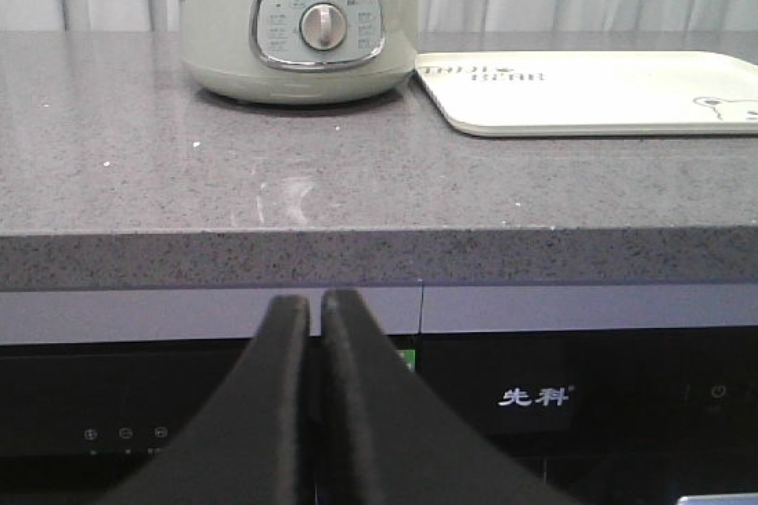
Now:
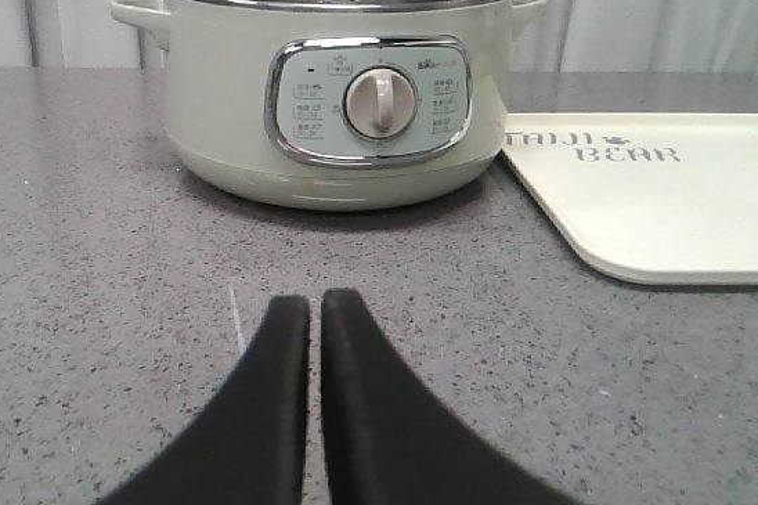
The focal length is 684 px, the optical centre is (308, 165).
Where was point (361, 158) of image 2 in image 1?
[312, 63]
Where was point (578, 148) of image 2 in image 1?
[475, 74]
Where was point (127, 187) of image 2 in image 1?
[155, 98]
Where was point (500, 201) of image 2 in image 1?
[411, 102]
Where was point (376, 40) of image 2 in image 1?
out of view
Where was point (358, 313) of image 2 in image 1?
on the gripper
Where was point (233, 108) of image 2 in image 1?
[228, 34]
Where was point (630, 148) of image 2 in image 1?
[511, 73]
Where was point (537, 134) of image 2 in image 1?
[448, 67]
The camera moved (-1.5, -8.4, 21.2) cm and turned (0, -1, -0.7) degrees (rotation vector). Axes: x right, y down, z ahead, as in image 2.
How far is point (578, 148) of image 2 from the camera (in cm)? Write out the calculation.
In image 1: (475, 74)
Lens distortion: small
With the camera's turn undone = (475, 74) rotated by (0, 1, 0.7) degrees = (489, 76)
Parallax in x = 489 − 578 = -89 px
Pixels from centre = 489 − 308 = 181 px
Depth = (focal length × move right − pixels from centre × move ahead) / parallax = (684 × (-1.5) − 181 × 21.2) / (-89) = (-1026 − 3837.2) / (-89) = -4863.2 / (-89) = 54.6 cm
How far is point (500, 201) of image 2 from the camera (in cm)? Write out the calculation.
In image 1: (411, 102)
Lens distortion: small
With the camera's turn undone = (411, 102) rotated by (0, 1, 0.7) degrees = (424, 103)
Parallax in y = 103 − 201 = -98 px
Pixels from centre = 103 − 165 = -62 px
Depth = (focal length × move down − pixels from centre × move ahead) / parallax = (684 × (-8.4) − (-62) × 21.2) / (-98) = (-5745.6 − (-1314.4)) / (-98) = -4431.2 / (-98) = 45.2 cm
